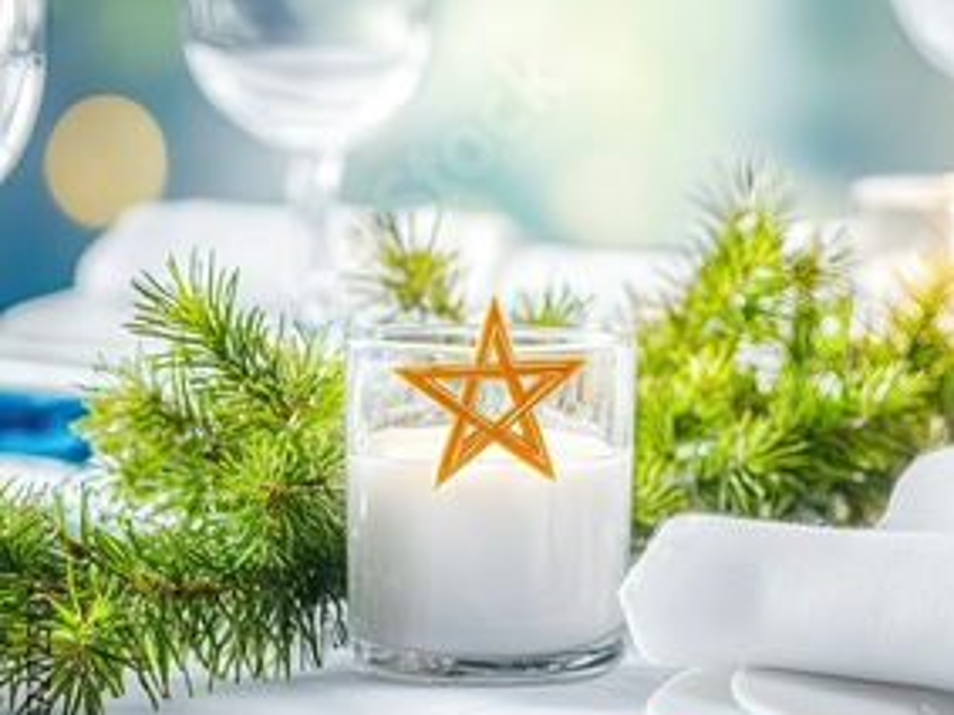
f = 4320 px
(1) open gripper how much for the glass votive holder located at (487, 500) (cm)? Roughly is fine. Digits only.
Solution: 6
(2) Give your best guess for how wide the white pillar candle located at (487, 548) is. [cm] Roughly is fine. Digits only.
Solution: 6
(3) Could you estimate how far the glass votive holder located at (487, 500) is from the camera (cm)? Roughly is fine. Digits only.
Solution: 100
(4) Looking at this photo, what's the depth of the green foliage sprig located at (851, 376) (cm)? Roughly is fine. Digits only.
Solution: 118
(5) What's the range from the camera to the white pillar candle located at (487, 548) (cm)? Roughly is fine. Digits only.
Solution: 99
